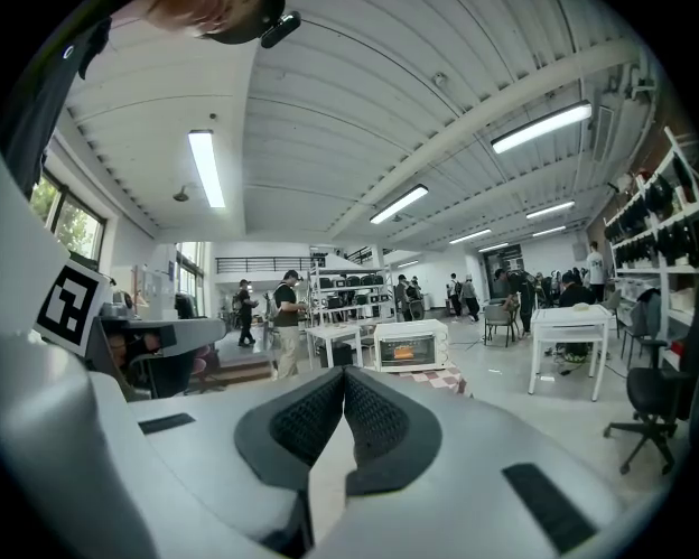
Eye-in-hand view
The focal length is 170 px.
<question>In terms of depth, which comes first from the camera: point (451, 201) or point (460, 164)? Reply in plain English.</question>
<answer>Point (460, 164).</answer>
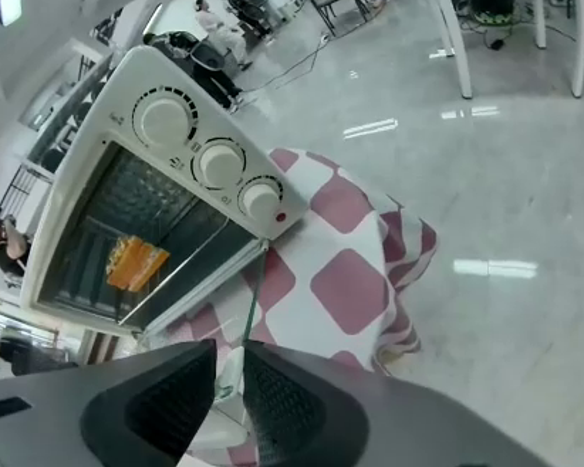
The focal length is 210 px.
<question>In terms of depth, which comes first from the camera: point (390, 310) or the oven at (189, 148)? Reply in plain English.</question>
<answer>The oven at (189, 148).</answer>
